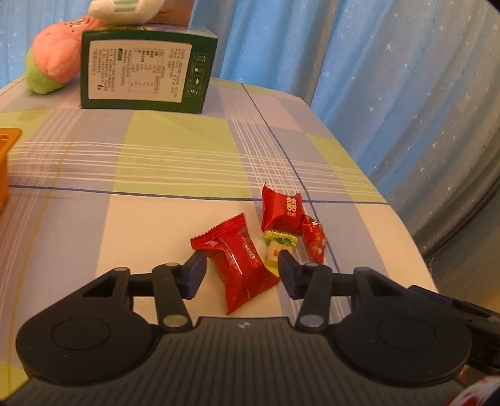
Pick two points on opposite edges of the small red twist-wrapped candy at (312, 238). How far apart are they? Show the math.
Physical span ≈ 2.2 cm
Edge pixels: (303, 241), (325, 235)
Apparent span = √((325 - 303)² + (241 - 235)²) = 23 px
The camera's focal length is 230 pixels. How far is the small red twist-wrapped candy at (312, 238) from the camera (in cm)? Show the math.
Distance from the camera = focal length · physical span / apparent span = 230 · 2.2 / 23 = 22.0 cm
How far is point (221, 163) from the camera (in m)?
0.28
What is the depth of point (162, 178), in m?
0.24
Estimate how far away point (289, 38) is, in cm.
53.5
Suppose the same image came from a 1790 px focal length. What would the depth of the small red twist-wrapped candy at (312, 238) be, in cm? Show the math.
Distance from the camera = focal length · physical span / apparent span = 1790 · 2.2 / 23 = 171.2 cm
